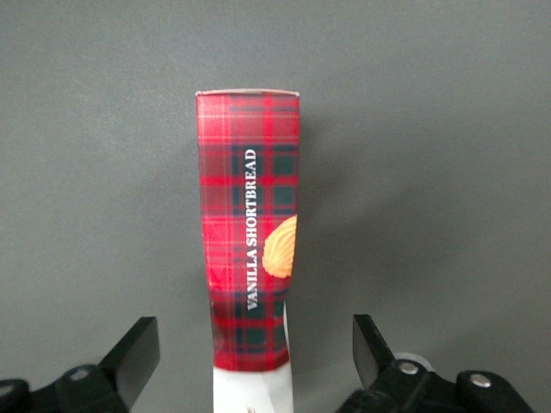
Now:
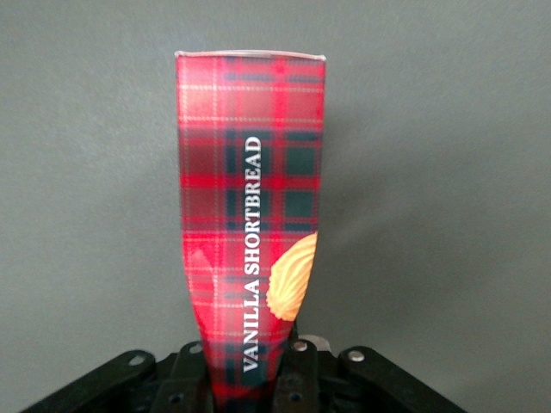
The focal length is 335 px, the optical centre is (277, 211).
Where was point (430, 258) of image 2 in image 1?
[407, 234]
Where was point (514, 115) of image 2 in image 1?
[478, 109]
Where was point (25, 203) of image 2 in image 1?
[55, 193]
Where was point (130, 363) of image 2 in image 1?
on the gripper
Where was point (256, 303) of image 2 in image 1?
[255, 265]
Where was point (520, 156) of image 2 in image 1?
[484, 144]
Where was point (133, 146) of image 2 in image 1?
[148, 142]
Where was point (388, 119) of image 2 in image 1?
[369, 114]
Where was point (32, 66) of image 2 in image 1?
[58, 74]
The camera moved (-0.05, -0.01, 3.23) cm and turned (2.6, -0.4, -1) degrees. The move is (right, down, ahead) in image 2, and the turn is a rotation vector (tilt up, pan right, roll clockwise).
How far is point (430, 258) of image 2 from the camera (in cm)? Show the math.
In image 1: (407, 234)
Lens distortion: small
With the camera's turn undone = (407, 234) rotated by (-2.6, 0.4, 1) degrees = (410, 252)
Shift in x = 410 - 430 = -20 px
Pixels from centre = 410 - 277 = 133 px
Depth = (focal length × move right - pixels from centre × move ahead) / shift = (335 × (-0.05) - 133 × 3.23) / (-20) = (-16.75 - 429.59) / (-20) = -446.34 / (-20) = 22.3 cm
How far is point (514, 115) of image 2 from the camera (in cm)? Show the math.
In image 1: (478, 109)
Lens distortion: small
With the camera's turn undone = (478, 109) rotated by (-2.6, 0.4, 1) degrees = (480, 128)
Shift in x = 480 - 514 = -34 px
Pixels from centre = 480 - 277 = 203 px
Depth = (focal length × move right - pixels from centre × move ahead) / shift = (335 × (-0.05) - 203 × 3.23) / (-34) = (-16.75 - 655.69) / (-34) = -672.44 / (-34) = 19.8 cm
